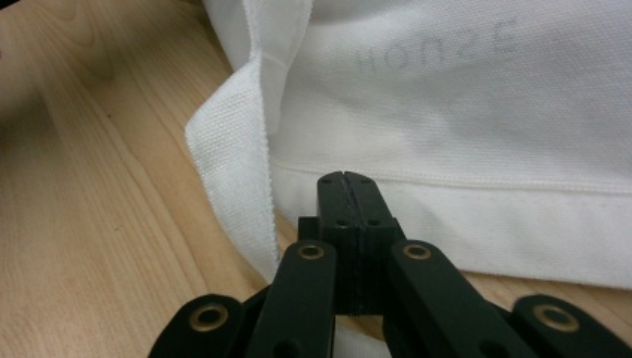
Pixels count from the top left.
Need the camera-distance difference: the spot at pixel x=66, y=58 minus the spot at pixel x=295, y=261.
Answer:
Around 0.128 m deeper.
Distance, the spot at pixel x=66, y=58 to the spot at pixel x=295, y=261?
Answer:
Estimated: 0.213 m.
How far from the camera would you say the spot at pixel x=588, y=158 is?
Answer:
It's roughly 0.101 m from the lens.
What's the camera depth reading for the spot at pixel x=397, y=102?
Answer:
Looks like 0.123 m.
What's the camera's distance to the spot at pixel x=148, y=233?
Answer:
Estimated at 0.125 m.
